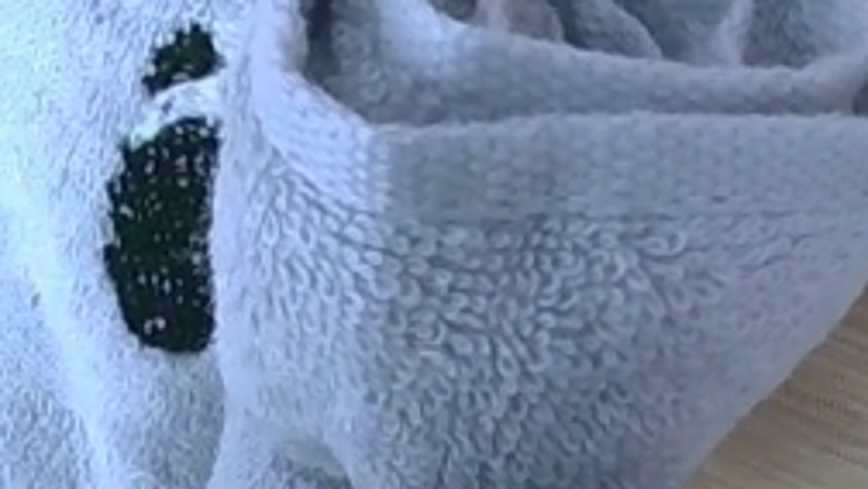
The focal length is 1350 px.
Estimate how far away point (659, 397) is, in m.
0.114
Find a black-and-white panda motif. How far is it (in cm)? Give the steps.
Location: (167, 173)
Edge pixels: (156, 345), (168, 35)
Size in pixels = sqrt((168 - 156)^2 + (345 - 35)^2) = 310 px
Physical size: about 3.8 cm
Distance from the camera = focal length * physical size / size in pixels = 1350 * 3.8 / 310 = 16.5 cm
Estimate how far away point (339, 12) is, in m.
0.115
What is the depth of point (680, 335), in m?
0.111
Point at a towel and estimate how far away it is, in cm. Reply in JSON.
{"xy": [373, 77], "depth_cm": 11.0}
